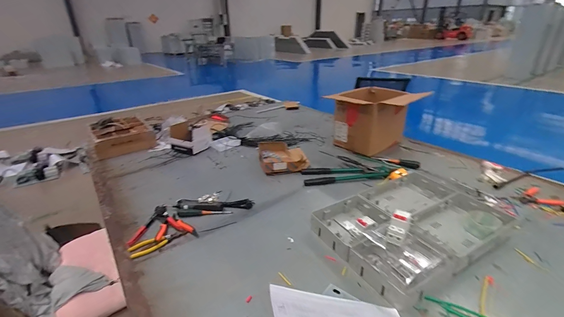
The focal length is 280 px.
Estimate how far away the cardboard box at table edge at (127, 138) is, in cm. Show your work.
Endpoints: (93, 147), (155, 133)
Physical size ≈ 33.2 cm
Size in pixels = √((155 − 93)² + (147 − 133)²) = 64 px
Distance = focal length × physical size ÷ size in pixels = 280 × 33.2 ÷ 64 = 145.2 cm
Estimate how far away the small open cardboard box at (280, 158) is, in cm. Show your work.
Endpoints: (258, 158), (308, 158)
Physical size ≈ 23.1 cm
Size in pixels = 308 − 258 = 50 px
Distance = focal length × physical size ÷ size in pixels = 280 × 23.1 ÷ 50 = 129.4 cm
